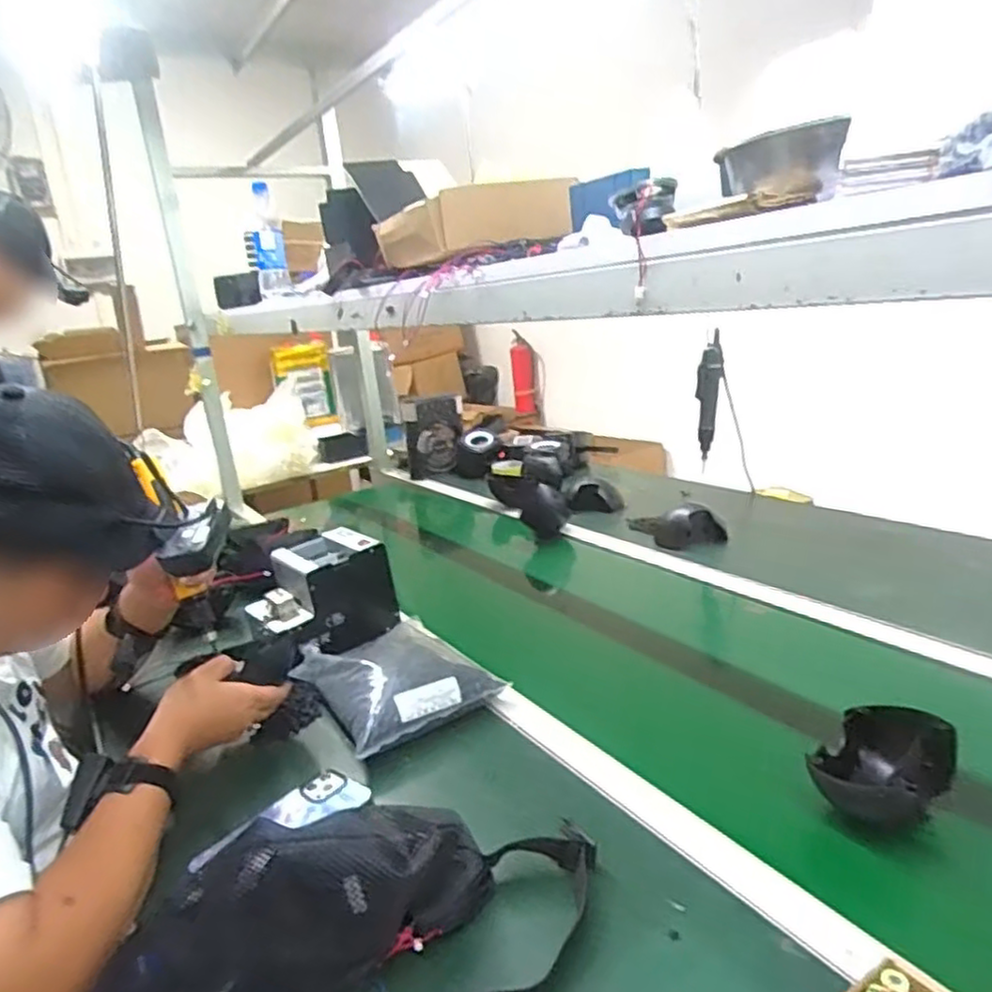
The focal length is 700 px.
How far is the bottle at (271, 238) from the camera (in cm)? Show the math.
Edge pixels: (259, 180), (276, 293)
True size ~ 23.2 cm
Apparent size = sqrt((276 - 259)**2 + (293 - 180)**2) = 114 px
Distance = focal length * true size / apparent size = 700 * 23.2 / 114 = 142.5 cm
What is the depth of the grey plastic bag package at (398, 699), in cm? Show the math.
Edge pixels: (293, 672), (504, 686)
True size ~ 25.9 cm
Apparent size = sqrt((504 - 293)**2 + (686 - 672)**2) = 211 px
Distance = focal length * true size / apparent size = 700 * 25.9 / 211 = 85.9 cm
